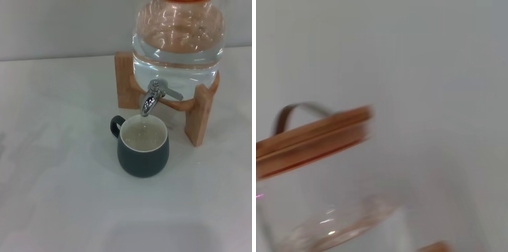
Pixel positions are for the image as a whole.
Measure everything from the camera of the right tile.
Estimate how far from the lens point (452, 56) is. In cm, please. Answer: 40.8
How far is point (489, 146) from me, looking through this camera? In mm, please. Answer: 397
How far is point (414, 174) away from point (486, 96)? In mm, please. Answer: 140
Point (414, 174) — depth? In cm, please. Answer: 43.7
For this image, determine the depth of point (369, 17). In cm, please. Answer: 44.9
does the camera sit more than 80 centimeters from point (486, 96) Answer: nope
